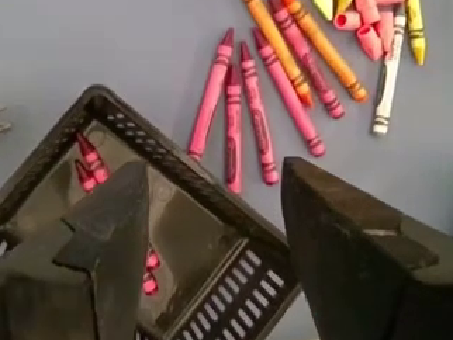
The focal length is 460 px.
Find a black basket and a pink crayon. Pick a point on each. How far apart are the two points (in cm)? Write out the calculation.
Black basket: pixel (210, 315), depth ≈ 27.1 cm
Pink crayon: pixel (266, 54), depth ≈ 28.2 cm
Difference in the image plane ≈ 16.1 cm
Depth difference = 28.2 - 27.1 = 1.1 cm
Distance = √(difference in the image plane² + depth difference²) = √(16.1² + 1.1²) = 16.1 cm
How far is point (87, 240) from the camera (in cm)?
6.7
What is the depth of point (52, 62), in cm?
25.9
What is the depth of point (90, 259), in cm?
6.2
